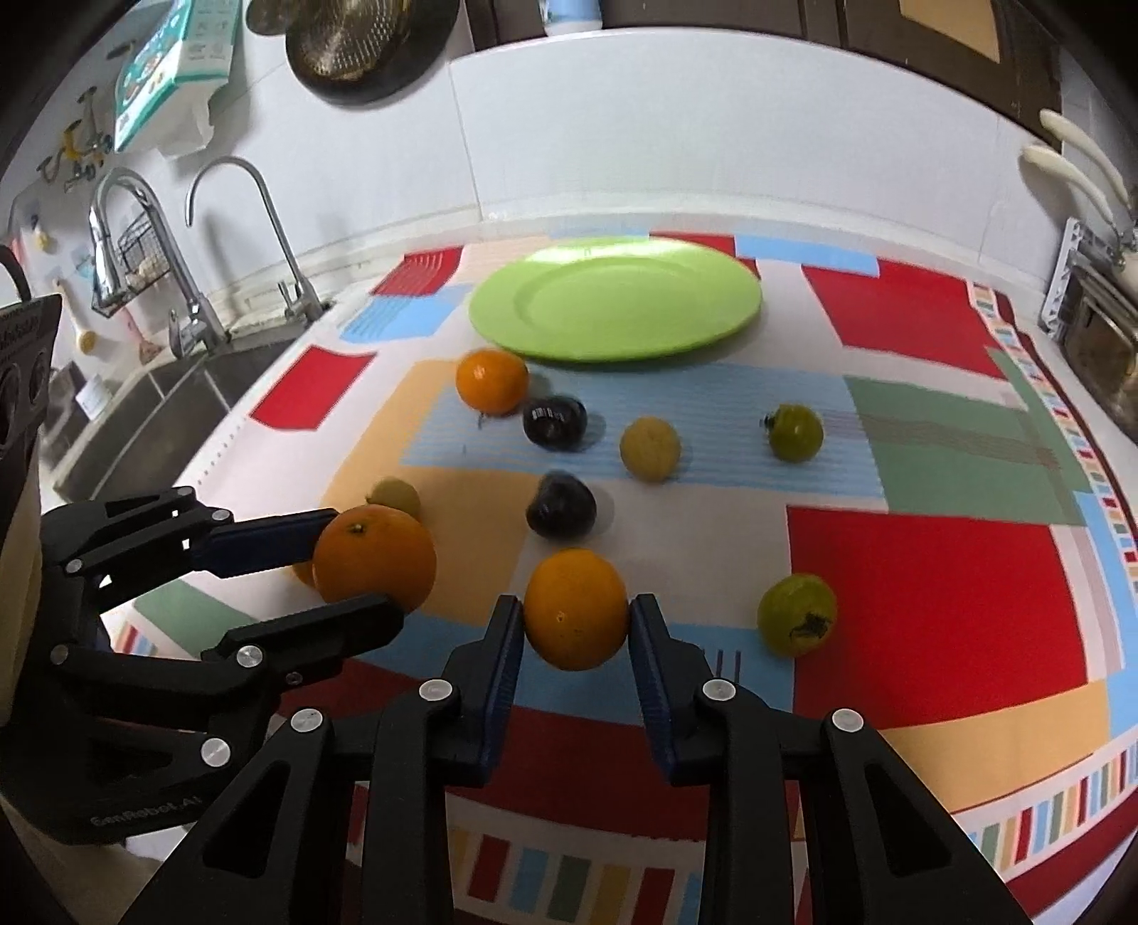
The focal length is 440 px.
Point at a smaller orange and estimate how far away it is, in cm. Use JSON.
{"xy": [491, 380], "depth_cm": 21.9}
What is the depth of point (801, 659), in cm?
13.5
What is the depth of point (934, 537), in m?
0.154
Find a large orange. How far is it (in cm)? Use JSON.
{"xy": [575, 605], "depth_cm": 10.6}
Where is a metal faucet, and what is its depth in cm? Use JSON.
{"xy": [306, 303], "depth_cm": 42.4}
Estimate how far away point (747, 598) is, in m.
0.154
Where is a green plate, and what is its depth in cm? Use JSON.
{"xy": [594, 300], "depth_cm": 31.5}
